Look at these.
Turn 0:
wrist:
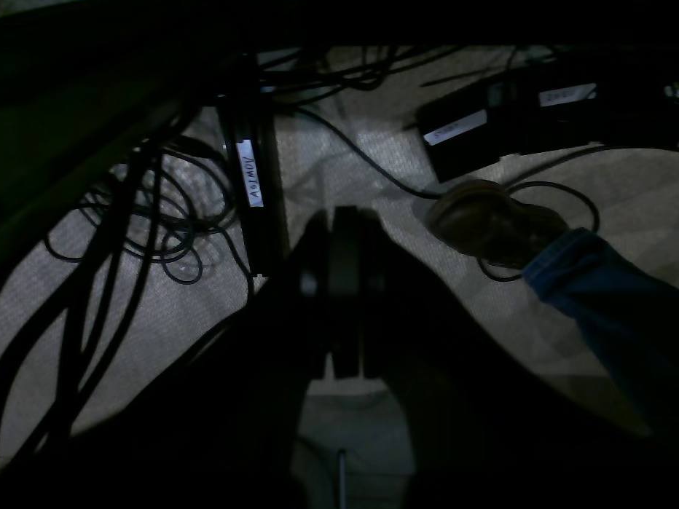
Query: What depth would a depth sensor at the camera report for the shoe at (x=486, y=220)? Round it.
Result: 51 centimetres.
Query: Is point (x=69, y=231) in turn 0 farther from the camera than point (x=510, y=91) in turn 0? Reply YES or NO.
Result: YES.
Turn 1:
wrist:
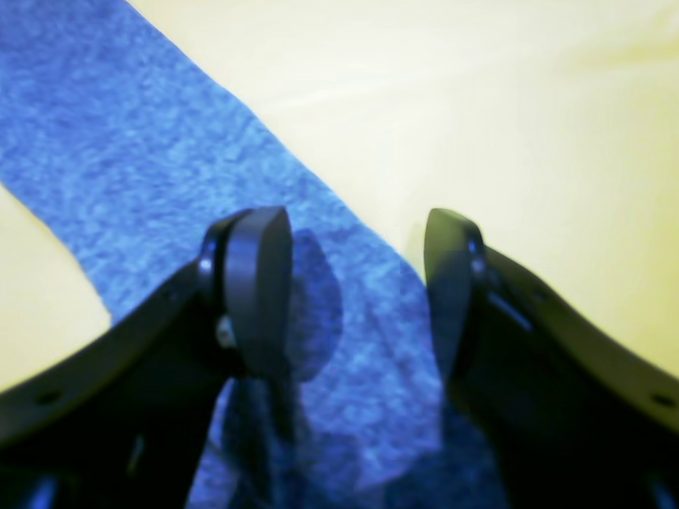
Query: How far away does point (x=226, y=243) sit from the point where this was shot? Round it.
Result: 9 centimetres.
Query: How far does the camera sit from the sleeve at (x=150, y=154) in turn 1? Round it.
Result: 17 centimetres.
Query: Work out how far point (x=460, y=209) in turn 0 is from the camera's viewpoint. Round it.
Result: 51 centimetres.
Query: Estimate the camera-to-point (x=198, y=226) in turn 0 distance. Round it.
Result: 60 centimetres.
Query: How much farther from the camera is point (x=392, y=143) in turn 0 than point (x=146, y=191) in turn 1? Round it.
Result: 38 centimetres.
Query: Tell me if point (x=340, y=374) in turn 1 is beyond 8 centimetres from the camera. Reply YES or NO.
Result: YES.
